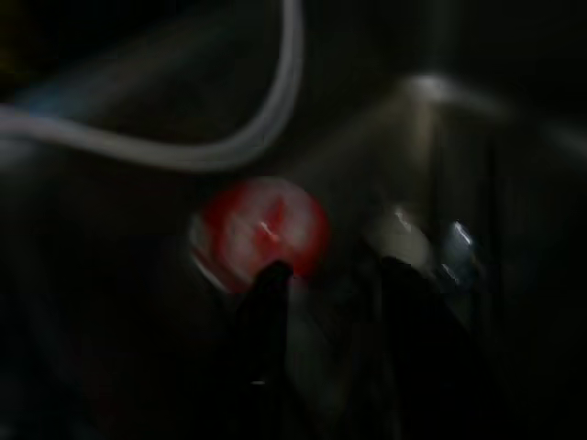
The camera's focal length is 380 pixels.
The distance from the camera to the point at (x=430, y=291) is 8.7 centimetres.
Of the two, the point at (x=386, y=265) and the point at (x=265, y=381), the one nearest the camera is the point at (x=265, y=381).
